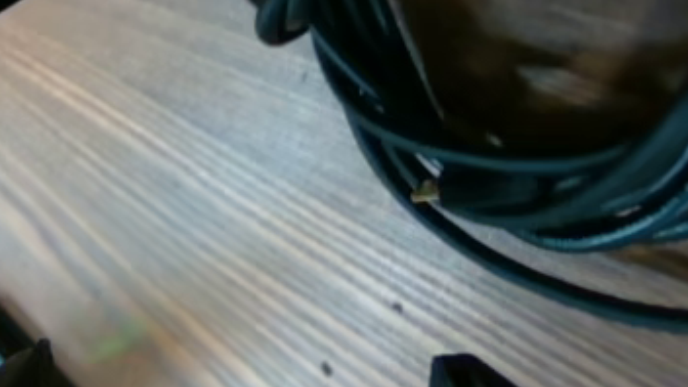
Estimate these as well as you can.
Question: Could you estimate how far the point at column 202, row 260 is from the camera?
Answer: ~26.5 centimeters

Question: Which one is less deep in the scene, the point at column 106, row 327 or the point at column 368, row 372?
Answer: The point at column 368, row 372

Question: Looking at this photo, would you say the point at column 204, row 309 is nearer to the camera than the point at column 282, row 253? Yes or no?
Answer: No

Question: How far is the point at column 204, row 309 to the point at column 202, row 260?
Answer: ~2.6 centimeters

Question: I'd like to know which is nearer the camera: the point at column 235, row 45 or the point at column 190, row 337.
Answer: The point at column 235, row 45

